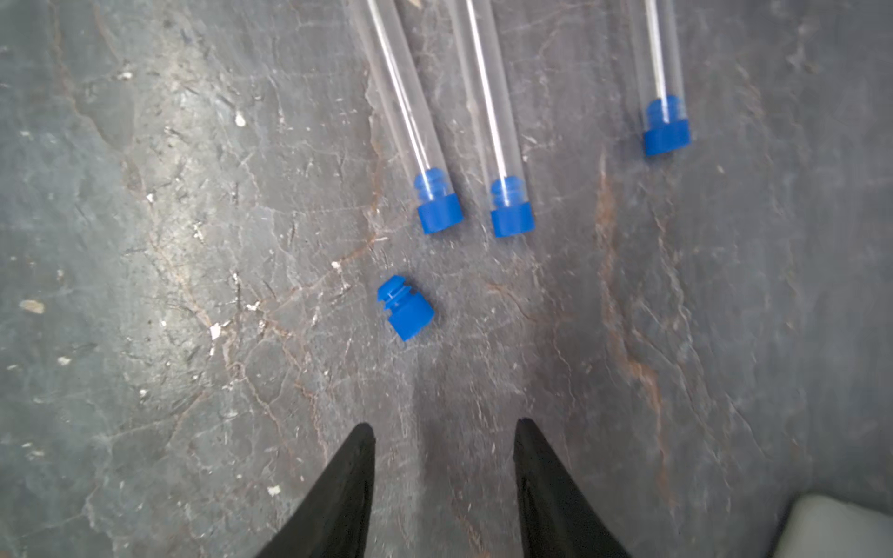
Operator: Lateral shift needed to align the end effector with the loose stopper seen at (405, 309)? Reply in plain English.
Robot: Roughly 1.4 cm to the left.
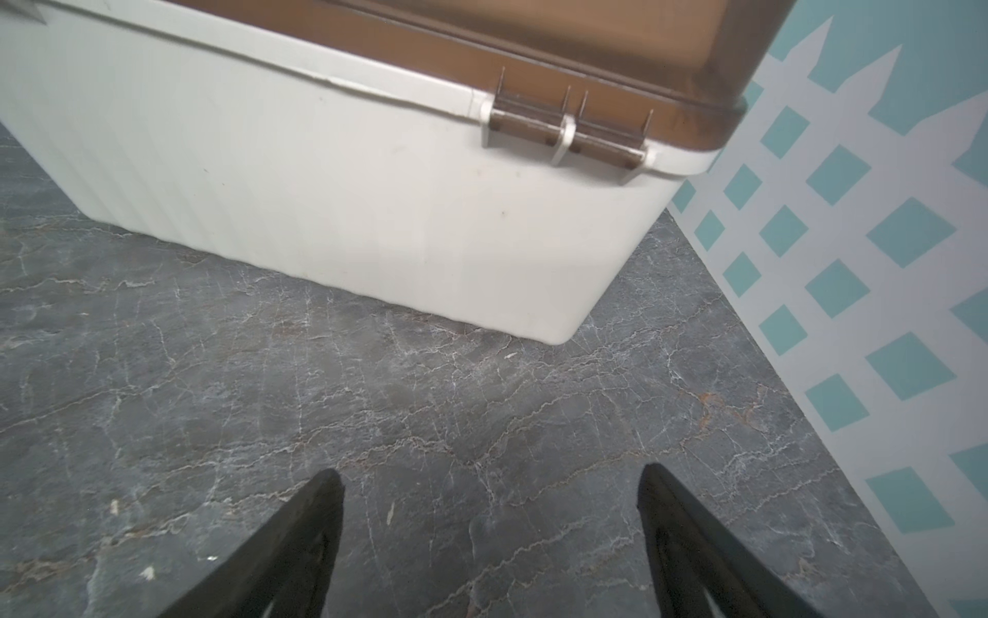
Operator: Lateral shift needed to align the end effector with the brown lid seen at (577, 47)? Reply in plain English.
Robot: Roughly 2.9 cm to the right.
